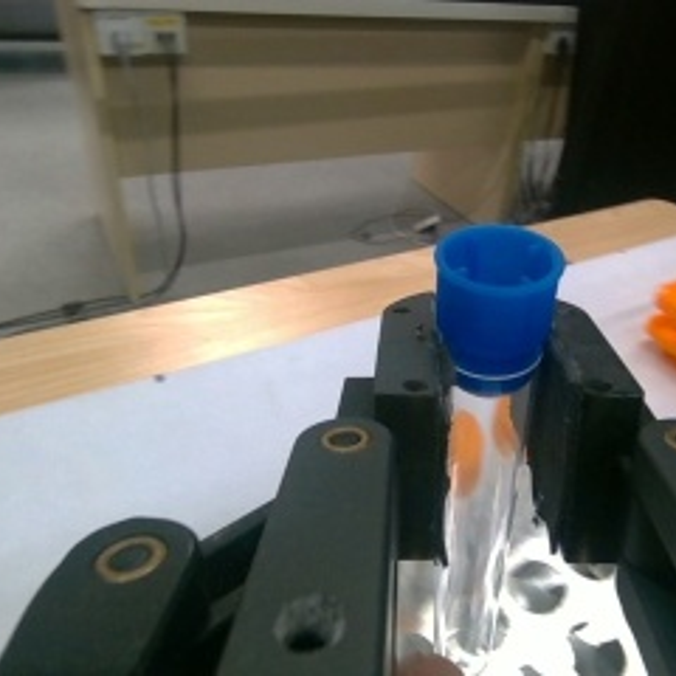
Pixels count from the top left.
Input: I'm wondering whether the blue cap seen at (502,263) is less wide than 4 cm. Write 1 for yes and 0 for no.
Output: 1
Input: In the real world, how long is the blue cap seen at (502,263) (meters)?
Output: It comes to about 0.026 m.
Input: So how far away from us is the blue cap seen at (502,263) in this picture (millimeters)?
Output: I'd say 99 mm.
